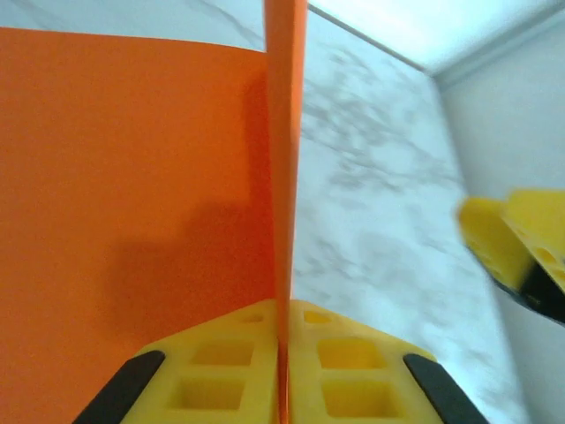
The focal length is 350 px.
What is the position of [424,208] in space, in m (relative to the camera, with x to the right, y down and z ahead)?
(0.222, -0.003, 0.535)

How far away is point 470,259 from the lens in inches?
23.17

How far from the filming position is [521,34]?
606 mm

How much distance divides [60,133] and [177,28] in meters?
0.17

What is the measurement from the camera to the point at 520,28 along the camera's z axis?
0.60 meters

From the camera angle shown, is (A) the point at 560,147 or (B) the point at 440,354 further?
(A) the point at 560,147

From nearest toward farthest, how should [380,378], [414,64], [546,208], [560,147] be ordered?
[380,378], [546,208], [560,147], [414,64]

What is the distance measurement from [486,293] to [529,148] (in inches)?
10.57

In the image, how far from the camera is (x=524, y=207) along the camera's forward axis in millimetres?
160

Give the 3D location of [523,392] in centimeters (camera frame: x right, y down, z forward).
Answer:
(40.7, 30.6, 57.6)

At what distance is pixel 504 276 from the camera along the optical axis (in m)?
0.21

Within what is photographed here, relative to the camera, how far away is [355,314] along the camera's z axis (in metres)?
0.38

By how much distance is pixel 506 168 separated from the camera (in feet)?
2.08

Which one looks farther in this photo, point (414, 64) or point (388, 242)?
point (414, 64)

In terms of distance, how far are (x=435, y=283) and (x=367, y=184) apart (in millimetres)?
181

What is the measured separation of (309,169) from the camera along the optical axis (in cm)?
39.3

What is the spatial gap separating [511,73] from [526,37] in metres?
0.06
